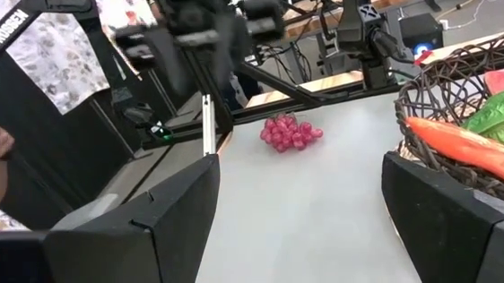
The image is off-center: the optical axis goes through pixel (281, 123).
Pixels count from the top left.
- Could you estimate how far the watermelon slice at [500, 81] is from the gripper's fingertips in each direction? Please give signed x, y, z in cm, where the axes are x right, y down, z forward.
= (25.8, -6.4, 24.0)
